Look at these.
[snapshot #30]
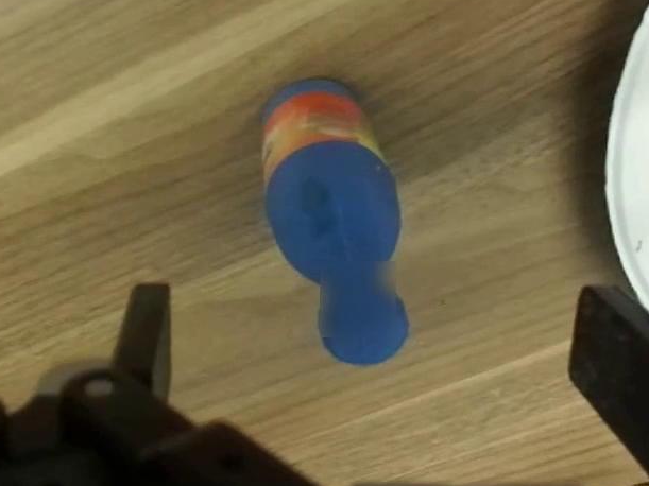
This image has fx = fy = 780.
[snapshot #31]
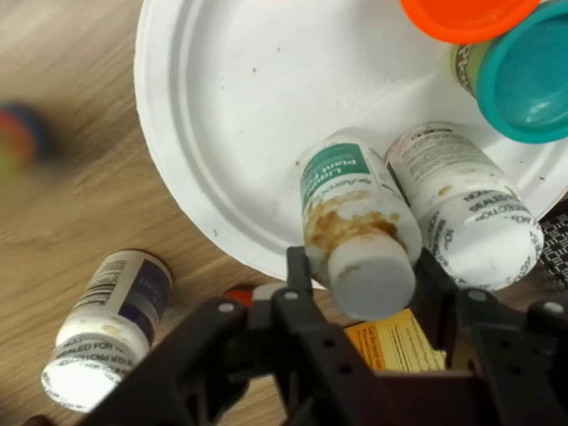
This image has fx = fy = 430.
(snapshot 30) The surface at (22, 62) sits 8.9 inches from the camera.
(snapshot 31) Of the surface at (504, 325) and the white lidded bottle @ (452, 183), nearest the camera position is the surface at (504, 325).
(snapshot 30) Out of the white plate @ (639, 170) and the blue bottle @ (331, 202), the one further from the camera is the white plate.
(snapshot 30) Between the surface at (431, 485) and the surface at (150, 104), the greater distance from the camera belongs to the surface at (431, 485).
